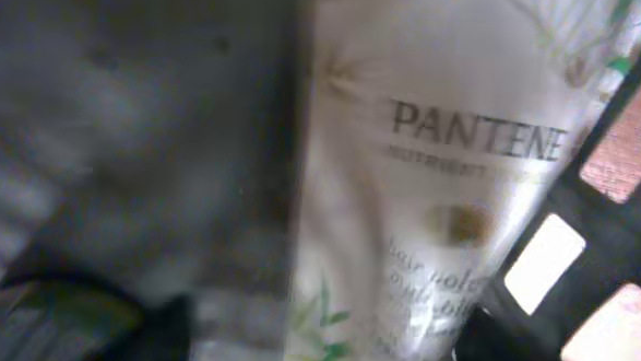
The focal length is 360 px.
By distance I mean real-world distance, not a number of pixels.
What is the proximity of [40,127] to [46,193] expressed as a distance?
22 mm

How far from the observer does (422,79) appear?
7.5 cm

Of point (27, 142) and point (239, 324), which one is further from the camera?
point (239, 324)

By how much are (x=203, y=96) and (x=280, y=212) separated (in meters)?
0.041

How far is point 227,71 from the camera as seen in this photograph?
3.40 inches

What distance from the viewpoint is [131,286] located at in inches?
4.88

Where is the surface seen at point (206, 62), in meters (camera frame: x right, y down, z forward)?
(-0.027, -0.028, 0.085)

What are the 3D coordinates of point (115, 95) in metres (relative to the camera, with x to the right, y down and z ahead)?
(-0.052, -0.021, 0.089)

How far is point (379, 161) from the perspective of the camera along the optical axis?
82mm

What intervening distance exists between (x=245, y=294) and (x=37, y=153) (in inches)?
3.02

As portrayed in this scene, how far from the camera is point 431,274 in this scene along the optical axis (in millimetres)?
86

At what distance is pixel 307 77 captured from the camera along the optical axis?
0.087 m

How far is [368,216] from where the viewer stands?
0.088 metres

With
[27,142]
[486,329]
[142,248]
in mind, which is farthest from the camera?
[142,248]

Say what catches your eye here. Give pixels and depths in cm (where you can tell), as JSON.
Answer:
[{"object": "white Pantene tube", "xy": [429, 184], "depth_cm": 8.0}, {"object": "black palette", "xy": [615, 249]}]

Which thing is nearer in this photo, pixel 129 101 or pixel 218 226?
pixel 129 101

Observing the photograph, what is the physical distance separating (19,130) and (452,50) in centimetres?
10.9

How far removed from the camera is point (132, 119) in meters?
0.092
